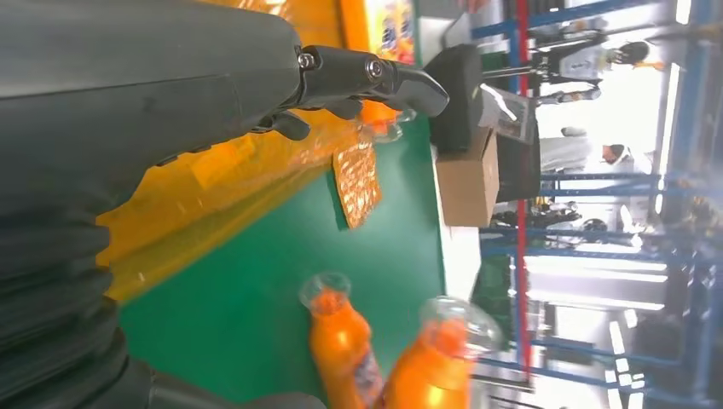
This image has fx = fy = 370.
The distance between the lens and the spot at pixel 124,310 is 25.9 cm.
